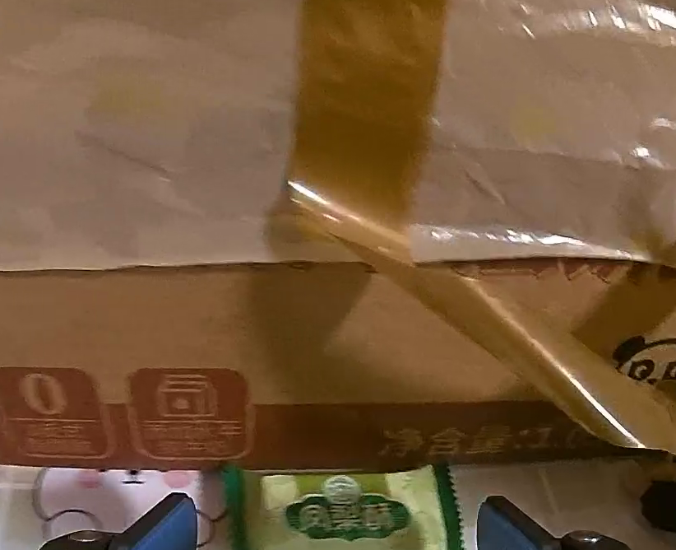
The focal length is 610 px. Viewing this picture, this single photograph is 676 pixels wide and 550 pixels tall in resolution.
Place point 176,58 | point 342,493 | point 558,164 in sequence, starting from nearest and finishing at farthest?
point 176,58 < point 558,164 < point 342,493

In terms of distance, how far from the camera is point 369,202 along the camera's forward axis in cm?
13.7

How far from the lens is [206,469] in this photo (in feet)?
0.649

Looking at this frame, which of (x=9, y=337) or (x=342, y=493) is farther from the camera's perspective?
(x=342, y=493)

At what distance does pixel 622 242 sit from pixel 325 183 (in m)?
0.080

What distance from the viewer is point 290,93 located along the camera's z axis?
12.0cm

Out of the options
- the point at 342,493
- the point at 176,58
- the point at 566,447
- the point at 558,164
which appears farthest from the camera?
the point at 566,447

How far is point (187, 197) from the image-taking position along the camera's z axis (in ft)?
0.431

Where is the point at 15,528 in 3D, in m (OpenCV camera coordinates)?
(-0.106, 0.079, 0.168)

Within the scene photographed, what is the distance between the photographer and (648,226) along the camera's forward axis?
0.149 m

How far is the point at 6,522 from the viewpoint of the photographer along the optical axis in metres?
0.169

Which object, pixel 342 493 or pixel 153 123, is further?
pixel 342 493

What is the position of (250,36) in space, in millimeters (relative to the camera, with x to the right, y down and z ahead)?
(-17, -47, 112)

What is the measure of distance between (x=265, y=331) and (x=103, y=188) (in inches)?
2.23

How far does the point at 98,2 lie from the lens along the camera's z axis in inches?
4.08

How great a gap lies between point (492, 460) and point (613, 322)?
0.229ft

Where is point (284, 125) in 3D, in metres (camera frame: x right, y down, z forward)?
(-0.011, -0.031, 0.124)

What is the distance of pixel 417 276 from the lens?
0.397 ft

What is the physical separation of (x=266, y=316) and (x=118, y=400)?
0.175 ft

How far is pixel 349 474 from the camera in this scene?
0.187 m

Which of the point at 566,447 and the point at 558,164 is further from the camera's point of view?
the point at 566,447

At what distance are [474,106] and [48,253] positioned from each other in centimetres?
10.2

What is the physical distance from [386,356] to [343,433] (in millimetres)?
35
